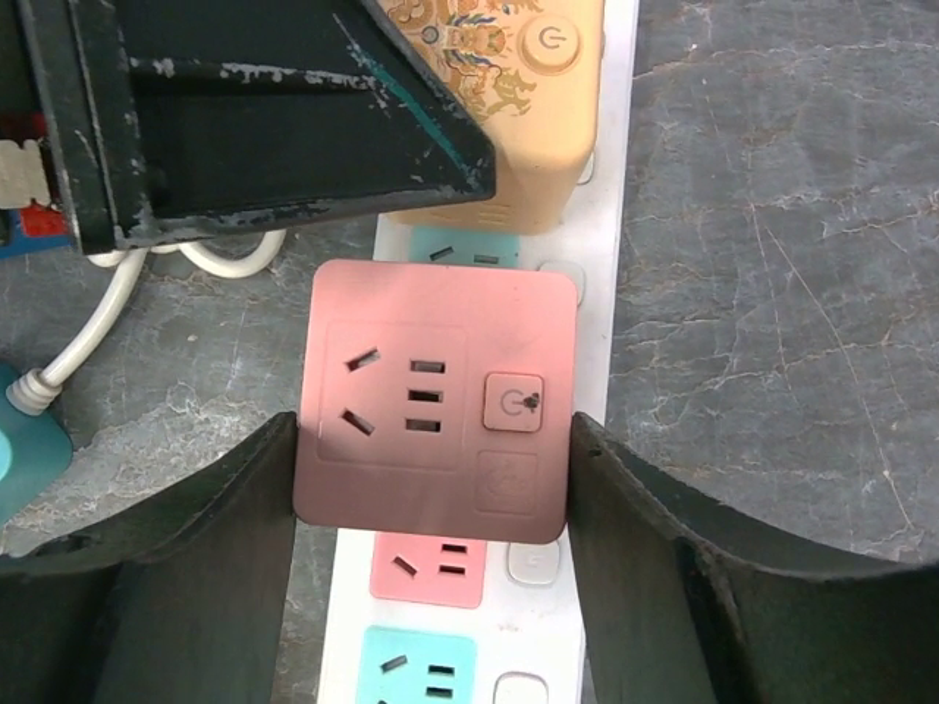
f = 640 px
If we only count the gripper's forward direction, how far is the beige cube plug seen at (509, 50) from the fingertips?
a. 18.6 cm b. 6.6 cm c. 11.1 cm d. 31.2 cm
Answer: b
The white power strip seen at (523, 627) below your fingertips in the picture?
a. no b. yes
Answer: b
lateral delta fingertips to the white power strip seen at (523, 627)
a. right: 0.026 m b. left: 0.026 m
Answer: a
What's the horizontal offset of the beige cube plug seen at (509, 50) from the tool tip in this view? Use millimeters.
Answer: Right: 18 mm
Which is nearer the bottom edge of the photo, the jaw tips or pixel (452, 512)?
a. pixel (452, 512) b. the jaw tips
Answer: a
